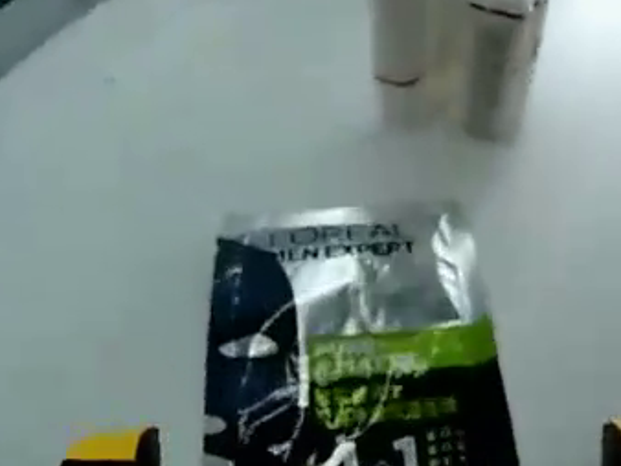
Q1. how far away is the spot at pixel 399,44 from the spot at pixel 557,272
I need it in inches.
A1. 5.3 in

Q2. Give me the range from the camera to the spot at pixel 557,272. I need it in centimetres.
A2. 14.8 cm

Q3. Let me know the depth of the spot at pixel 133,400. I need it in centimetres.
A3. 14.9 cm

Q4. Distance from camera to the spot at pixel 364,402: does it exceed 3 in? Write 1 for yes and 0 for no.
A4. 1

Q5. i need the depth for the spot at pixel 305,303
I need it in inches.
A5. 6.3 in

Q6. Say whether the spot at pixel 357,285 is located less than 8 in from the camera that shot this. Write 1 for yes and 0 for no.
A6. 1

